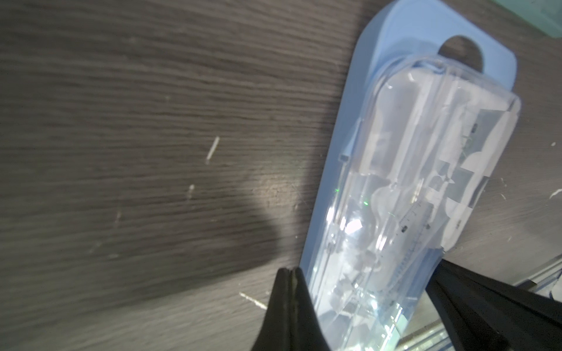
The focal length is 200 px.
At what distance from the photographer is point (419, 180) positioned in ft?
0.349

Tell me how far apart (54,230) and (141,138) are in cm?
3.9

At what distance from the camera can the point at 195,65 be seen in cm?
6.3

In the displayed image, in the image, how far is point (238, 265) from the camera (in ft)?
0.314

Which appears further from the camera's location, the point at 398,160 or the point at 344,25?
the point at 398,160

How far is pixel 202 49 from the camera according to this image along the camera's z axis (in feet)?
0.203

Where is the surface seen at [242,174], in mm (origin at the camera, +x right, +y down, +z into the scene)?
(-17, 1, 81)

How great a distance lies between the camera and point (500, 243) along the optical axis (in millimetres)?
231

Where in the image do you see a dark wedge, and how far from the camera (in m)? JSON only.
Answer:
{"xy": [462, 292], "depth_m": 0.123}

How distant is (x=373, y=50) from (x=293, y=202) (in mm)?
68

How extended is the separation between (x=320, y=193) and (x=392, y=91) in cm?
5.3

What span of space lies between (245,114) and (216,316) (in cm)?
9.7

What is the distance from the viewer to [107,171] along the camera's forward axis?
6.3 cm

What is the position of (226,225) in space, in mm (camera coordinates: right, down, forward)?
(-25, 23, 86)

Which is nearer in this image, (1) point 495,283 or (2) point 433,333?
(1) point 495,283

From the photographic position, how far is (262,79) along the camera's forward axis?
0.233ft

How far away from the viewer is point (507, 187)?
0.187 m
